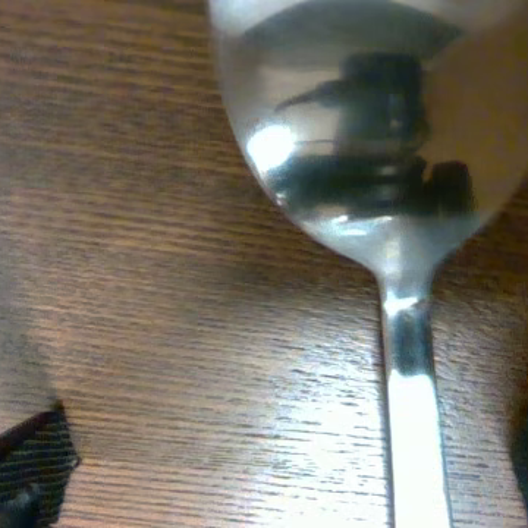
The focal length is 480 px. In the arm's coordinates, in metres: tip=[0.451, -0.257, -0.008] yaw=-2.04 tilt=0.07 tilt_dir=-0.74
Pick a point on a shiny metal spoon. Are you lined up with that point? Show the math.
Shiny metal spoon: at (387, 93)
Going straight down, the gripper lands at: (286, 429)
Error right in the picture ≈ 0.012 m
Error up in the picture ≈ 0.064 m
Picture right, in the arm's axes = (cos(yaw), sin(yaw)) = (cos(-2.04), sin(-2.04)) = (-0.452, -0.892)
Picture up, in the arm's axes = (-sin(yaw), cos(yaw)) = (0.892, -0.452)
Move = error right × picture right + error up × picture up = 0.012 × (-0.452, -0.892) + 0.064 × (0.892, -0.452) = (0.052, -0.040) m
New position = tip + move = (0.451, -0.257) + (0.052, -0.040) = (0.503, -0.297) m
Distance to move = √(0.052² + (-0.040)²) = 0.066 m
Lined up (within 0.02 m)? 0.066 ≥ 0.02, so no
